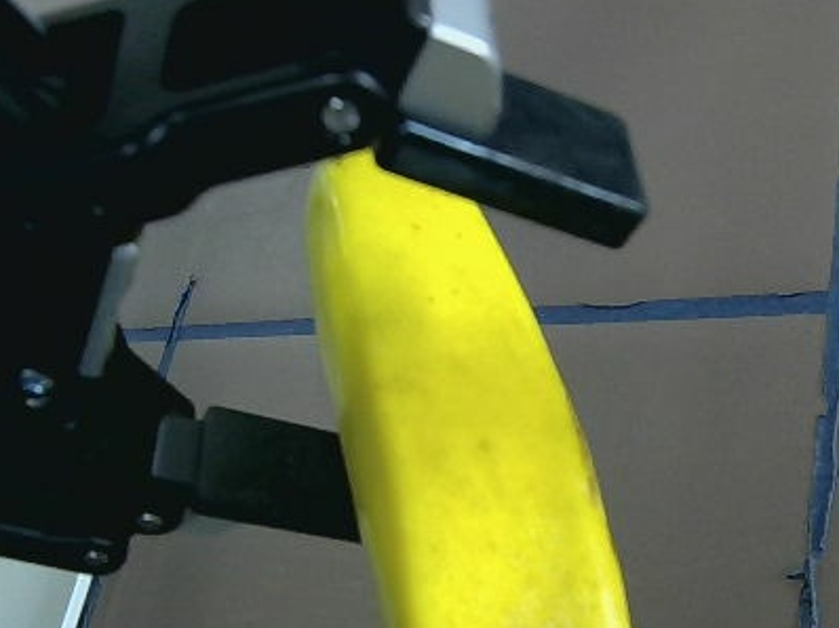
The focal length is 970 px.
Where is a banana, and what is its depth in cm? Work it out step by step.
Location: (477, 494)
Opposite edges: (366, 551), (601, 510)
Size in the image = √((601 - 366)² + (551 - 510)²) = 239 px
True size ≈ 3.3 cm
Depth = focal length × true size / size in the image = 970 × 3.3 / 239 = 13.4 cm
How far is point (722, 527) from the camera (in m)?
0.382
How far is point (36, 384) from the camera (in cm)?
15.5
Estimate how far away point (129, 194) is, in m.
0.128
